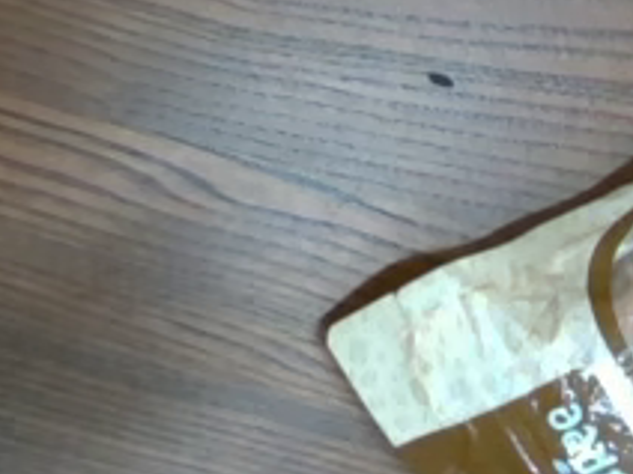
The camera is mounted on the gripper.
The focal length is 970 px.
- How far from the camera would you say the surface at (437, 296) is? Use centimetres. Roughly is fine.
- 30 cm.
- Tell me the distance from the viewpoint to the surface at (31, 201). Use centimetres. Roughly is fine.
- 30 cm.
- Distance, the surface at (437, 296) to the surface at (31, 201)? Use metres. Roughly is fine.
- 0.13 m.
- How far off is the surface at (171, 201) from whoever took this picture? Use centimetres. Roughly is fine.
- 31 cm.
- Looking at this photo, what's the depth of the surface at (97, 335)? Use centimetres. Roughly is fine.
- 31 cm.
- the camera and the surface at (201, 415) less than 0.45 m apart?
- Yes.
